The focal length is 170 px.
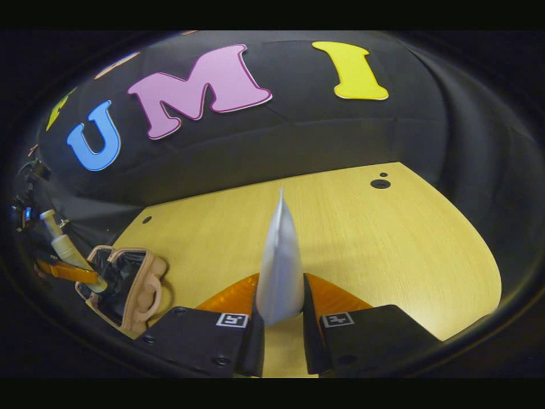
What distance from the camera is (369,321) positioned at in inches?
2.01

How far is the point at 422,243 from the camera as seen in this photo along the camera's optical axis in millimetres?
209

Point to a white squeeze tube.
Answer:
[280,255]

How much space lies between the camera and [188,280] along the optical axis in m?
0.293

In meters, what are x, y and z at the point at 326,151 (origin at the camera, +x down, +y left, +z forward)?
(-0.186, -0.162, 0.481)

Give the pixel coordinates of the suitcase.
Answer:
(134, 284)

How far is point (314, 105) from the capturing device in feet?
1.187

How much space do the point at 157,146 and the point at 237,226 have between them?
399 millimetres

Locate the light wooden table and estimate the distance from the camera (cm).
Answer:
[368, 244], 25.8 cm

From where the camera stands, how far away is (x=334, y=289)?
10.2 centimetres

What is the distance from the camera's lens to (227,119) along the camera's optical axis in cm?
38.9

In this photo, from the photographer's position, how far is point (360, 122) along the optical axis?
38.9 cm

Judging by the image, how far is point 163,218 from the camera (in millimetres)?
543

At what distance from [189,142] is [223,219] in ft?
0.935

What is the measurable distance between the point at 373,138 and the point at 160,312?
769 millimetres

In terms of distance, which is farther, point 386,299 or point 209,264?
point 209,264

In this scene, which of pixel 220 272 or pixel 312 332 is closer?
pixel 312 332

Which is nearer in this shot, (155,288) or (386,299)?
(386,299)

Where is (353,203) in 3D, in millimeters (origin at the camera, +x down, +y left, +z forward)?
(-7, -184, 360)

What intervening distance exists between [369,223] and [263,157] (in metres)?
0.358
